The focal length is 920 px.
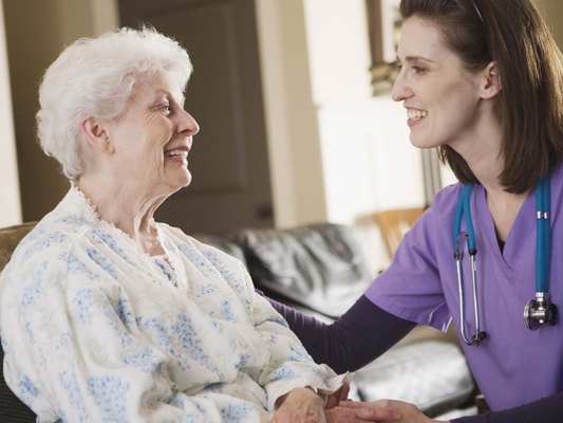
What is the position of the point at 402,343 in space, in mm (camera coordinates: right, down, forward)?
(464, 502, 3488)

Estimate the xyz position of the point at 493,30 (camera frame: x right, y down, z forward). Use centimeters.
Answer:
(37, -31, 158)

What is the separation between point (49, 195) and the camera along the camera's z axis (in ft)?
15.8

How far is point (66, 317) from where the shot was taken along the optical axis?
1.33 meters

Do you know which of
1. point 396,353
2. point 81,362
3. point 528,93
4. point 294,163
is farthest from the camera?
point 294,163

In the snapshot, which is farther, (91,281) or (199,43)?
(199,43)

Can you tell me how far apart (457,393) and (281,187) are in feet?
6.44

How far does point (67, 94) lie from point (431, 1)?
67 cm

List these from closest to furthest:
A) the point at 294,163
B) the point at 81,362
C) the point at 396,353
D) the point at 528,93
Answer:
the point at 81,362 → the point at 528,93 → the point at 396,353 → the point at 294,163

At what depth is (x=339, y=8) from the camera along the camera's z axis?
5.11 meters

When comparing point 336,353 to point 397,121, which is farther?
point 397,121

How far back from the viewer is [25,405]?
1.40 metres

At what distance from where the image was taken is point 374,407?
1.50m

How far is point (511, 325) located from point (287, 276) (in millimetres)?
1646

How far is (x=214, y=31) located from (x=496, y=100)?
3433 mm

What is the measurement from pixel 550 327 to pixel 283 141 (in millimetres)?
3413

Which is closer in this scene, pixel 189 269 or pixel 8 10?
pixel 189 269

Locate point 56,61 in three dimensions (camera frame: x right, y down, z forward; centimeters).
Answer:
(-39, -26, 161)

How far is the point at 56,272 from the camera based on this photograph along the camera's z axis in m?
1.38

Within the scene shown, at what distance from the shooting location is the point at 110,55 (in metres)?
1.59

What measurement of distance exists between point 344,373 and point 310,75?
3260mm

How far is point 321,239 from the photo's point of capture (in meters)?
3.60

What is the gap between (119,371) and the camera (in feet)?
4.31
